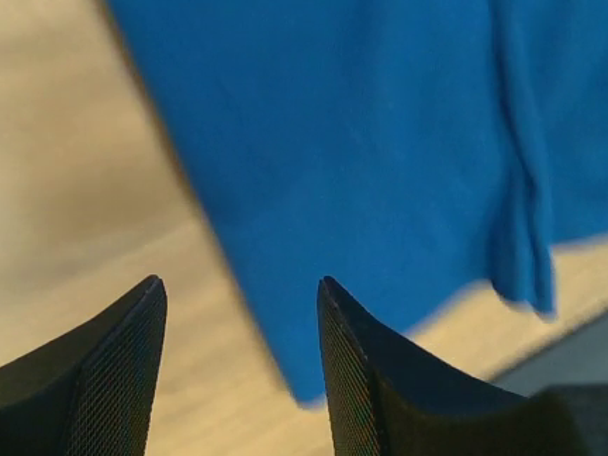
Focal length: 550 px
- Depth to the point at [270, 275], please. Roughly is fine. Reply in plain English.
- The point at [270, 275] has a depth from the camera of 20 cm.
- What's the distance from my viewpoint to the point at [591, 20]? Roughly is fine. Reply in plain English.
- From where the picture was taken, the point at [591, 20] is about 21 cm away.
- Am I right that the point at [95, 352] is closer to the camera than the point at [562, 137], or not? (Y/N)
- Y
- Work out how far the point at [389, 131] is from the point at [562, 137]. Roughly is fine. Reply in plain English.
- The segment joining the point at [389, 131] and the point at [562, 137] has a length of 9 cm.
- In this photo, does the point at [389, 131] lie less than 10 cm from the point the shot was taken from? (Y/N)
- N
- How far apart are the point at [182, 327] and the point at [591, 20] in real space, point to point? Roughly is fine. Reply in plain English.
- Measured in 3D, the distance from the point at [182, 327] to the point at [591, 20] is 19 cm.
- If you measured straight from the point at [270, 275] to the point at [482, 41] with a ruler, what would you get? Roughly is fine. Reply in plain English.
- A straight line from the point at [270, 275] to the point at [482, 41] would be 11 cm long.
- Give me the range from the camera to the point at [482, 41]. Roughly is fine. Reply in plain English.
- The estimated depth of the point at [482, 41] from the camera is 19 cm.
